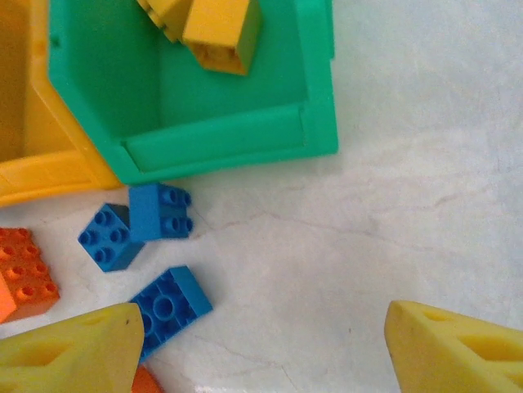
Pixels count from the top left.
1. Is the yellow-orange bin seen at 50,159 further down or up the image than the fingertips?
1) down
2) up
2)
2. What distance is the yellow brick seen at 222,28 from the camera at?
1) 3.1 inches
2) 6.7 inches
2)
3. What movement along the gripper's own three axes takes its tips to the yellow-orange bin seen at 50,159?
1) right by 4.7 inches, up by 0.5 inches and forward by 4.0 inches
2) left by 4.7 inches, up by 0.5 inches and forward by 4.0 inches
2)
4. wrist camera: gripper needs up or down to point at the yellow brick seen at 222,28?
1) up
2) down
1)
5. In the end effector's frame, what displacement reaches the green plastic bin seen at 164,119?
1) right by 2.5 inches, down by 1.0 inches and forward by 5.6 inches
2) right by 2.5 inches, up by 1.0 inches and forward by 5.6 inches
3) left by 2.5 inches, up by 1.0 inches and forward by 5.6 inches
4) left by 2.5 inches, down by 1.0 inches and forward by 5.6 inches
3)
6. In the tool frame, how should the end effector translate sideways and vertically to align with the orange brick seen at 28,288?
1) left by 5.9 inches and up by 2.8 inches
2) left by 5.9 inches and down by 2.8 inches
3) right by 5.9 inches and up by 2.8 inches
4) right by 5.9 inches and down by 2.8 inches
2)
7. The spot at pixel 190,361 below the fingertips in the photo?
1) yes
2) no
1)
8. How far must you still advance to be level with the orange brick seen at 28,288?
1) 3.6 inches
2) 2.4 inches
1)
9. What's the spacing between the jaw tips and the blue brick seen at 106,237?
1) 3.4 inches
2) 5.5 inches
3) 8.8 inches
2)
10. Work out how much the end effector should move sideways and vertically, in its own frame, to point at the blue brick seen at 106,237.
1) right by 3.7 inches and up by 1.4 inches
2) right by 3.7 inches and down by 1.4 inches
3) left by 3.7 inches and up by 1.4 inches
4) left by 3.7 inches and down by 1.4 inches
4)
